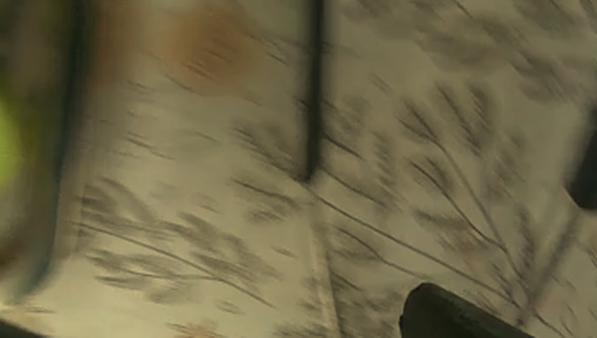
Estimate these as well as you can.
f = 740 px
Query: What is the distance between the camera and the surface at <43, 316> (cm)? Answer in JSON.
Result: {"result_cm": 24.8}
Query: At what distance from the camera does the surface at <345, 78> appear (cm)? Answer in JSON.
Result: {"result_cm": 22.3}
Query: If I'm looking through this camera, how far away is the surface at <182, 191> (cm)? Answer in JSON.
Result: {"result_cm": 23.4}
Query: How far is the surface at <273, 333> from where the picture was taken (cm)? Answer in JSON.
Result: {"result_cm": 24.7}
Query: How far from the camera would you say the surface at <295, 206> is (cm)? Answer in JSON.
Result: {"result_cm": 23.5}
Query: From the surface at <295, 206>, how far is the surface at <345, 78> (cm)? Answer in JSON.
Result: {"result_cm": 4.2}
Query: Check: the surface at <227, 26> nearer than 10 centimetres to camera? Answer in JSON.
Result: {"result": false}
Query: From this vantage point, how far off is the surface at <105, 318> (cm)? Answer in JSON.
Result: {"result_cm": 24.8}
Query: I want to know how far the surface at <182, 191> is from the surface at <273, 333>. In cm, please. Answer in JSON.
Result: {"result_cm": 5.7}
